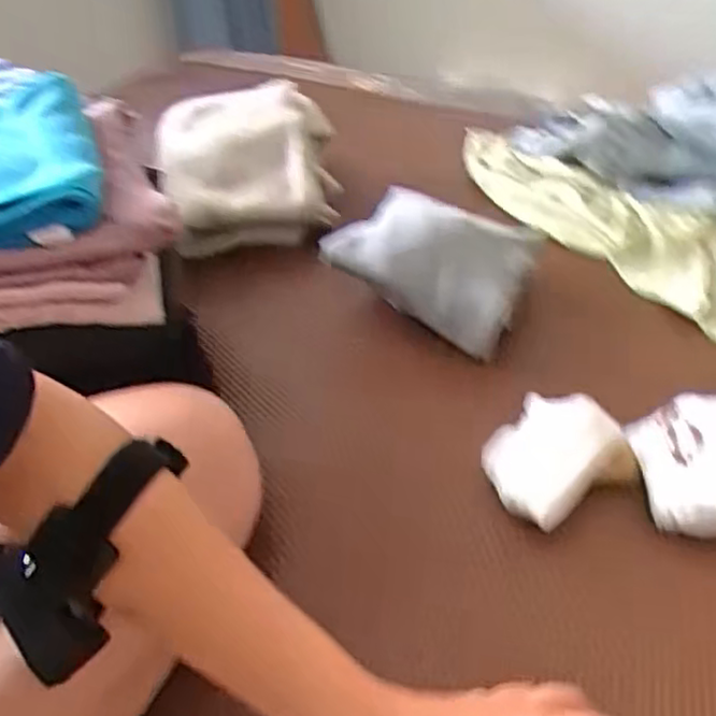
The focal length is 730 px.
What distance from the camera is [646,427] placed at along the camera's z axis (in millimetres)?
540

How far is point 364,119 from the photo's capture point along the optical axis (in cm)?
114.1

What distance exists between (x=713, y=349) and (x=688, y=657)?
0.866 feet

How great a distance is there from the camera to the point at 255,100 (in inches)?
33.64

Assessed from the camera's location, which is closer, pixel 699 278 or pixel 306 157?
pixel 699 278

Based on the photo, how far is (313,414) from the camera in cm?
66.6

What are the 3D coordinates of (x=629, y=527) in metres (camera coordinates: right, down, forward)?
(0.229, 0.143, 0.619)

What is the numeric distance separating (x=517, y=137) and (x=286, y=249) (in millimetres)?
340

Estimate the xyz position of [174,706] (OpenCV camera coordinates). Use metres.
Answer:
(-0.105, 0.201, 0.422)

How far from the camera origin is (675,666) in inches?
24.54

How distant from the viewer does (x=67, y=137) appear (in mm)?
555

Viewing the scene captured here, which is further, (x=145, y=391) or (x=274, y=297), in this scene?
(x=274, y=297)

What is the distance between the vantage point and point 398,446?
2.108ft

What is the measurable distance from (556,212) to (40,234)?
1.704 feet

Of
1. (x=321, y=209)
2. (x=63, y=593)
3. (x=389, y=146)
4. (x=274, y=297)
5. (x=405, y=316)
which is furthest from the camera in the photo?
(x=389, y=146)

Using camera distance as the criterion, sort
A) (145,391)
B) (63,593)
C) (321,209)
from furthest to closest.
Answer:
(321,209)
(145,391)
(63,593)

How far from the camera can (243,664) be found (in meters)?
0.312

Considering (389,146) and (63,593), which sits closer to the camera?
(63,593)

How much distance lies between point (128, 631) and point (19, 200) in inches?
11.57

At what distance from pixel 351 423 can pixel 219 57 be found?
88.4 centimetres

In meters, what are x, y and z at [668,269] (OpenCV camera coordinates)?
(0.300, -0.086, 0.707)

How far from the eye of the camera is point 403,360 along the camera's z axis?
647mm

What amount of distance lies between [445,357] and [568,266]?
0.196 meters
